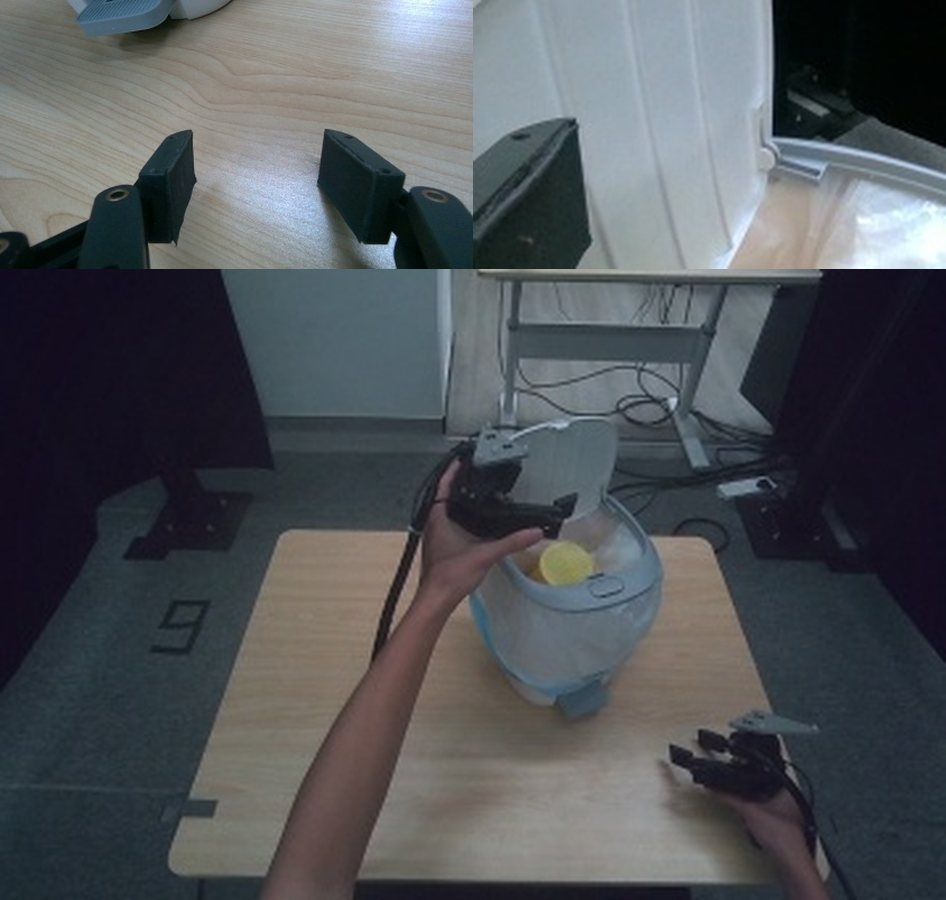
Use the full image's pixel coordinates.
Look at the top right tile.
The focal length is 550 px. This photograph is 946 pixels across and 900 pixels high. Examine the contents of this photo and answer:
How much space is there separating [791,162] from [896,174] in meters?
0.050

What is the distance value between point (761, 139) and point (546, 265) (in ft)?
0.575

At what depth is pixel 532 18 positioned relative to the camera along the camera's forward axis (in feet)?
0.408

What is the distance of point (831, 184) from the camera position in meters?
0.260

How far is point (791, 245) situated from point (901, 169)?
2.84 inches

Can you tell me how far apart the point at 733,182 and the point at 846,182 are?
0.057 meters

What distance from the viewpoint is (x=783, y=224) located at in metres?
0.279

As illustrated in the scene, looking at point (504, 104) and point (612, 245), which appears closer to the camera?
point (504, 104)

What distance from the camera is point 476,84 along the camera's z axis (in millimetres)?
104

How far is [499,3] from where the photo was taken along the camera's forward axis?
11.5 cm

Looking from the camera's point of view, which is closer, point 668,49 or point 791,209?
point 668,49

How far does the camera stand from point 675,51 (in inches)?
7.10

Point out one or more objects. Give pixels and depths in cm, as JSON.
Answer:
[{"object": "bag", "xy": [894, 255], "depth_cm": 25.0}]

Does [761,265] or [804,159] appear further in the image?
[761,265]

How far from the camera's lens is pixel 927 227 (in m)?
0.245

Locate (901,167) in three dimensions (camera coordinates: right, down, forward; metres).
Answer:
(0.090, 0.015, 0.247)

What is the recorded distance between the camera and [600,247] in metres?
0.170

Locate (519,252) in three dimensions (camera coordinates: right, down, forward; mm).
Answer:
(-27, 17, 81)
